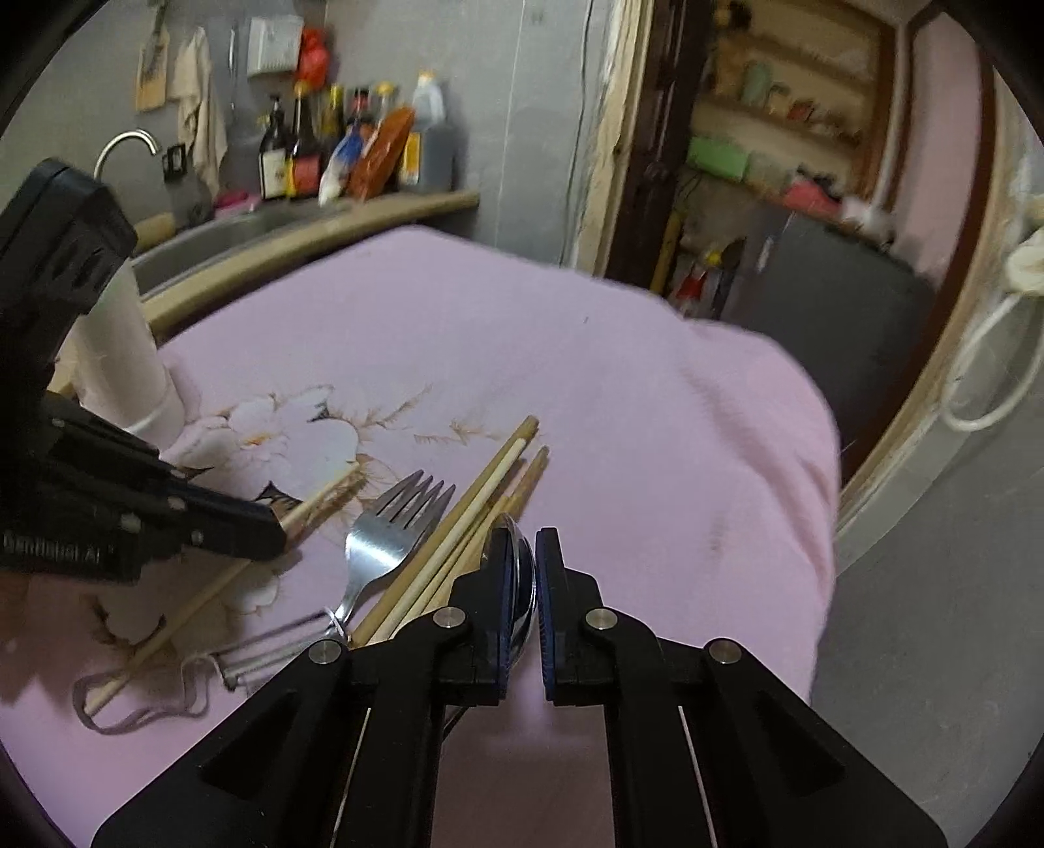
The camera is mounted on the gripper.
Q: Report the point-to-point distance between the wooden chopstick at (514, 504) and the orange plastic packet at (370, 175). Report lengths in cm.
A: ~69.3 centimetres
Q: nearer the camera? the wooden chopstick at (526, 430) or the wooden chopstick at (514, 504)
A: the wooden chopstick at (514, 504)
